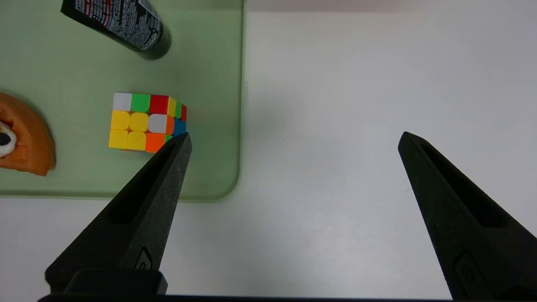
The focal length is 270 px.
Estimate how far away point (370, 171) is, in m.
0.311
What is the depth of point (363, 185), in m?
0.311
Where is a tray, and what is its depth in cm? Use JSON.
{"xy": [66, 68], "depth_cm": 32.2}
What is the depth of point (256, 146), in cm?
31.6
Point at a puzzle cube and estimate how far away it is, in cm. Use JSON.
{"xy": [148, 122], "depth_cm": 26.2}
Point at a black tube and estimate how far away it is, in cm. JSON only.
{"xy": [126, 19], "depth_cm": 24.6}
